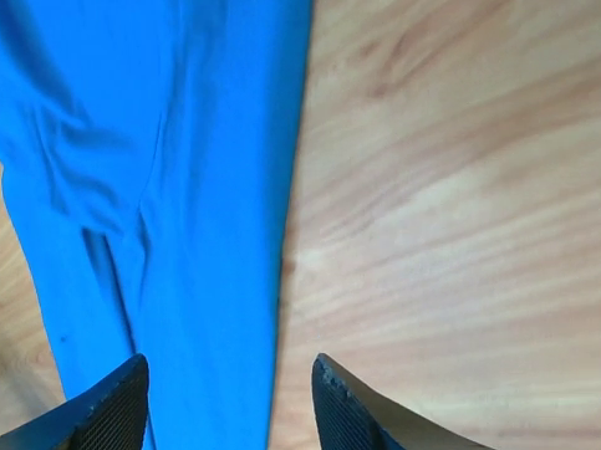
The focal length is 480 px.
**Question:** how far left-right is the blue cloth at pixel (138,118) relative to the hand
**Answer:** left by 4.8 centimetres

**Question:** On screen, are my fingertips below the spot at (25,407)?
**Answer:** no

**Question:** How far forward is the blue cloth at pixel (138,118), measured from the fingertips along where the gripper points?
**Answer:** about 14.6 centimetres

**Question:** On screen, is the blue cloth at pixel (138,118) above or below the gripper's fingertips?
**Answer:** above

